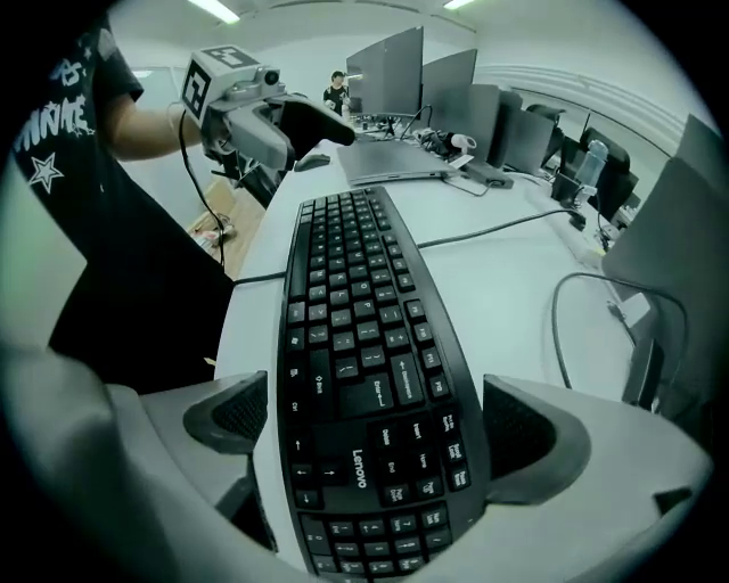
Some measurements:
Is the point at <393, 438> in front of the point at <523, 256>, as seen from the camera?
A: Yes B: No
A

Depth to the point at <385, 131>, please.
A: 13.3 inches B: 28.2 inches C: 3.0 inches D: 6.3 inches
B

Which is more close to camera, the point at <418, 216> or the point at <359, 363>?
A: the point at <359, 363> B: the point at <418, 216>
A

